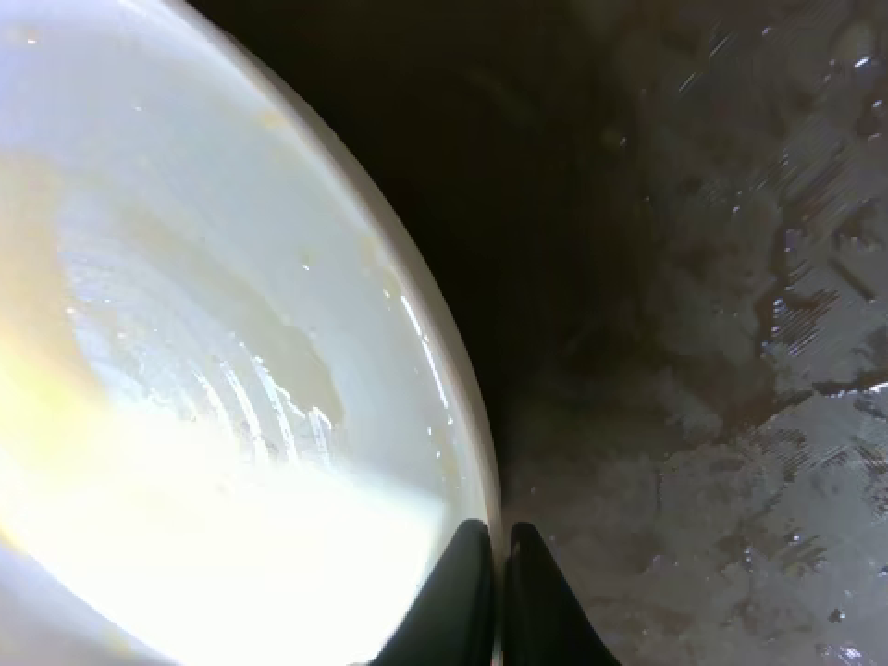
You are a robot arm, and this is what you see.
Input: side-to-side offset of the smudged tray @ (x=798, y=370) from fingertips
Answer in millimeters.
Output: 43 millimeters to the right or so.
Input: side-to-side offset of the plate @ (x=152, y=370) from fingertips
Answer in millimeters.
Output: 70 millimeters to the left or so.
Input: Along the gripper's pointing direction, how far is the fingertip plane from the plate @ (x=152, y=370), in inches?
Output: 1.4 inches or so.
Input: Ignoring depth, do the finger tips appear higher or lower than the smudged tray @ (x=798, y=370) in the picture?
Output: The finger tips are lower in the picture.
